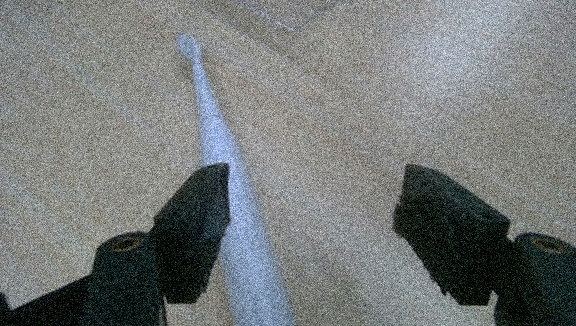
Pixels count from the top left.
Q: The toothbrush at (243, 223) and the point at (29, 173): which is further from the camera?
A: The point at (29, 173)
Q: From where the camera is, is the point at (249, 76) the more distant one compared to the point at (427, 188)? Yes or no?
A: Yes
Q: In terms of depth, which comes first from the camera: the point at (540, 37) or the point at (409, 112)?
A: The point at (409, 112)
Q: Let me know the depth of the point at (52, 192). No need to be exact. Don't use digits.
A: One hundred seventy-one millimetres
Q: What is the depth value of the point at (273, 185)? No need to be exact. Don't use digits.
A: One hundred seventy-two millimetres
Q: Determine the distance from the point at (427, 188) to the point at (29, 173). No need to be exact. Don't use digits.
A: Two hundred sixteen millimetres
